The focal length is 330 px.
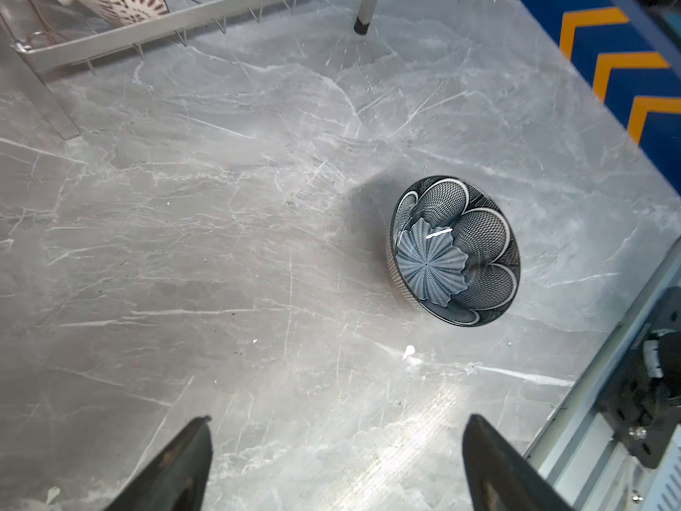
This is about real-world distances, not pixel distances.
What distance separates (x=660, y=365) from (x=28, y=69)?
56.6cm

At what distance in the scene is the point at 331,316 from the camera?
27.1 cm

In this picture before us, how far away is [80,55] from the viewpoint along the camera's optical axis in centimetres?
20.3

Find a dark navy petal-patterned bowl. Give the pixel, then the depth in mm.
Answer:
(455, 250), 305 mm

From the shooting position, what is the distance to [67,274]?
227 mm

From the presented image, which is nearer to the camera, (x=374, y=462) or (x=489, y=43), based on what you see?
(x=374, y=462)

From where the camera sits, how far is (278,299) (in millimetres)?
262

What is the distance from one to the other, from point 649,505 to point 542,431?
120 mm

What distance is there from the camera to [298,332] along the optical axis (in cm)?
26.0

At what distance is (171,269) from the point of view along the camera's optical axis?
0.809 ft

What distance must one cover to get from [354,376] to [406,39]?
368 mm

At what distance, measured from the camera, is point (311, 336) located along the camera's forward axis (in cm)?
26.2

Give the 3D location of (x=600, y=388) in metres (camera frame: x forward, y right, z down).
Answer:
(0.327, 0.257, 0.123)

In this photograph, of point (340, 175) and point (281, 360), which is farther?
point (340, 175)

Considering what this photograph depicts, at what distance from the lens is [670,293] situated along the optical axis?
385 millimetres

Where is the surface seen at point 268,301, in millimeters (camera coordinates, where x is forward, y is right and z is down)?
(260, -57, 34)

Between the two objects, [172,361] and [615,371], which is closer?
[172,361]

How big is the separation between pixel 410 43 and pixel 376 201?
215 mm
